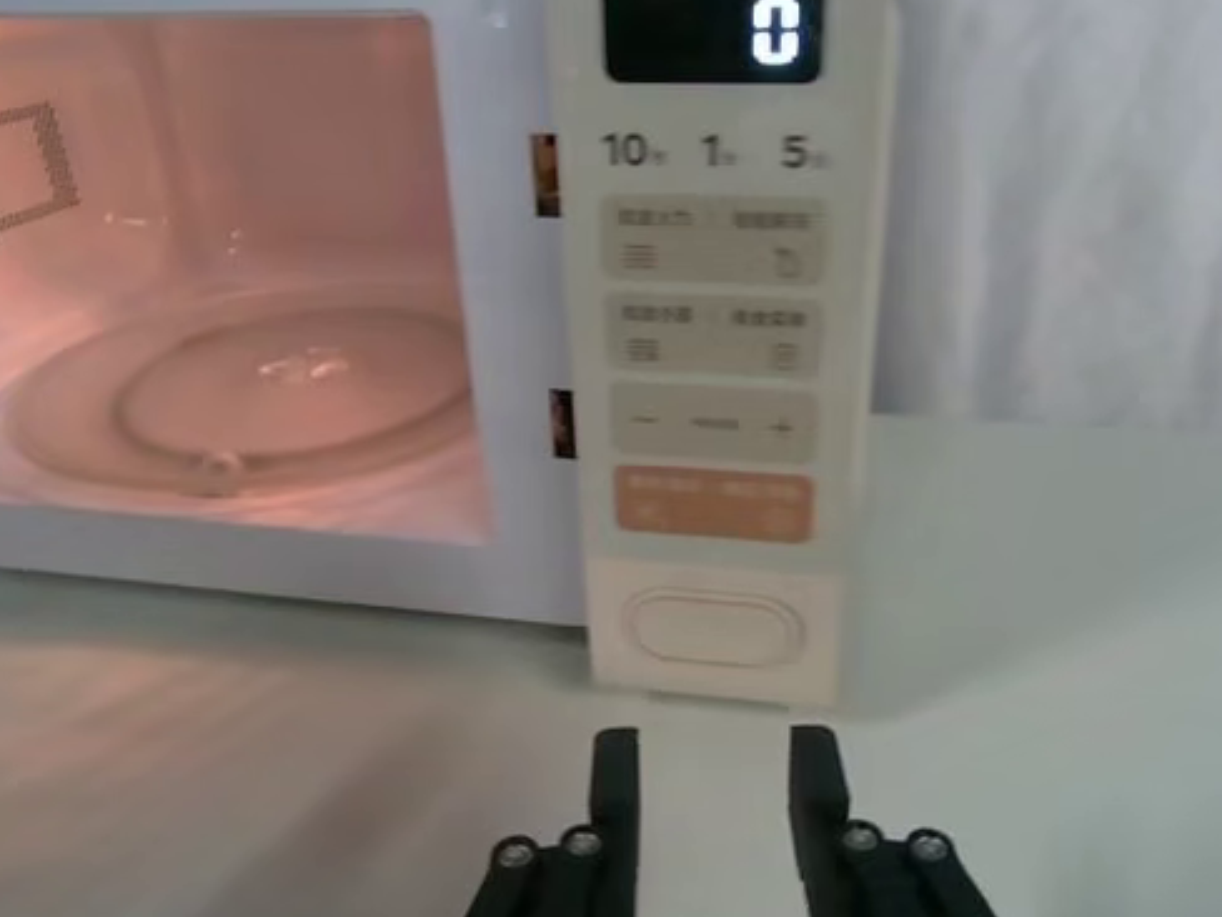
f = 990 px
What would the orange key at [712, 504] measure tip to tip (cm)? 5.8
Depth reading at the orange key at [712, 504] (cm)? 28.9
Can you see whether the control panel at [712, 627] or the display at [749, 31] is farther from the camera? control panel
